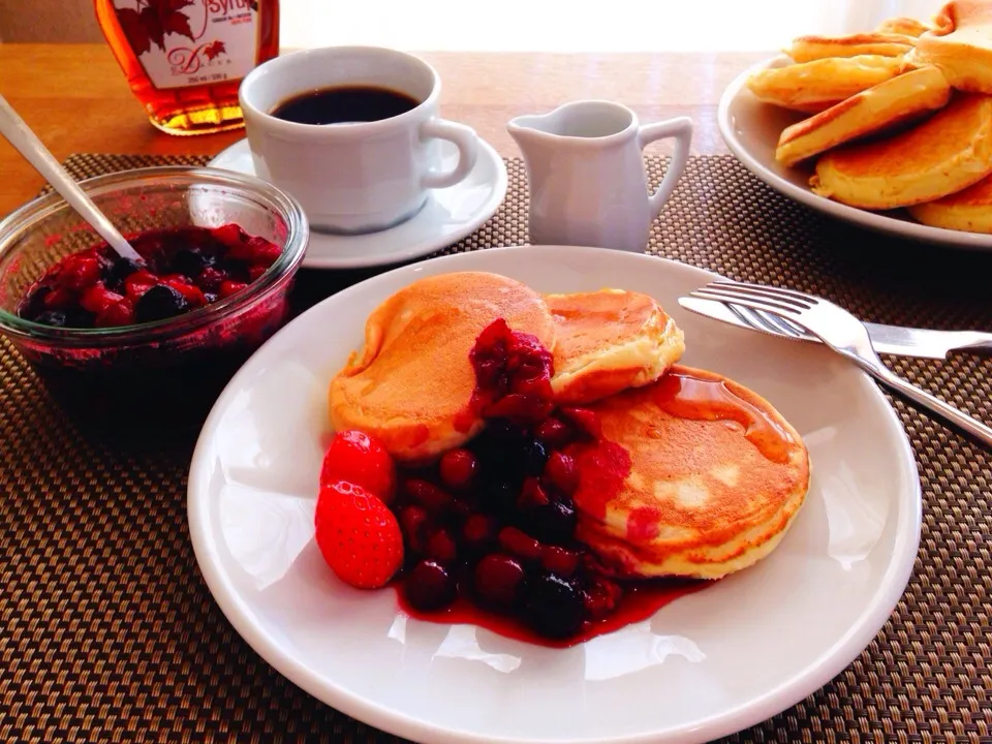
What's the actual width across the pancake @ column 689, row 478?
8.0 centimeters.
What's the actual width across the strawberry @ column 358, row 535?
2.6 centimeters.
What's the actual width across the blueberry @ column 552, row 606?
1.9 centimeters.
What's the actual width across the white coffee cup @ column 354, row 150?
8.7 centimeters.
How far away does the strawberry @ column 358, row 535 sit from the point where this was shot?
39.0 centimeters.
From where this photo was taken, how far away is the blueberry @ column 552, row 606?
38.1 centimeters.
